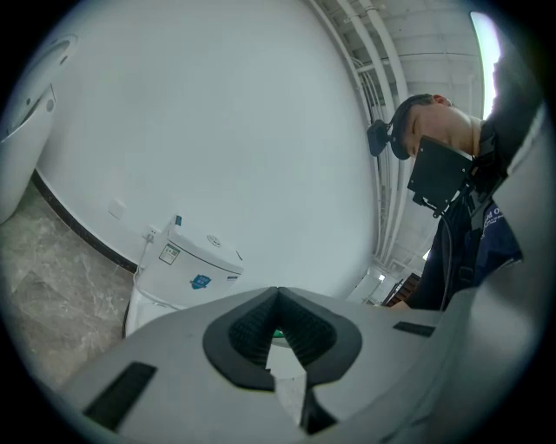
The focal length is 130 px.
Ranking the surface at [303, 214] and the surface at [328, 216] by depth, the farther comes out as the surface at [328, 216].
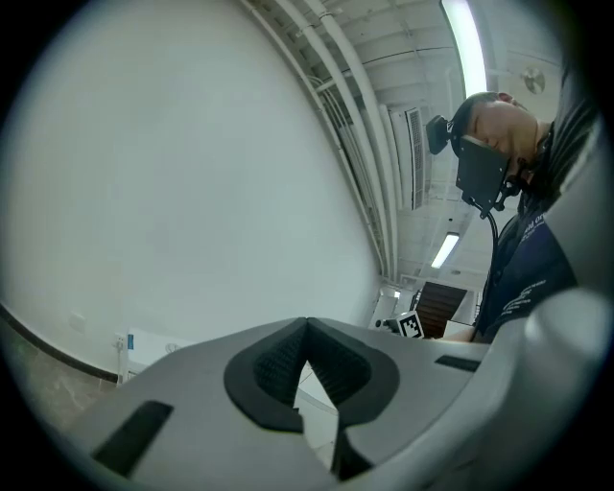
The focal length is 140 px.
Ranking the surface at [407, 179] and the surface at [432, 273] by depth, the farther comes out as the surface at [432, 273].
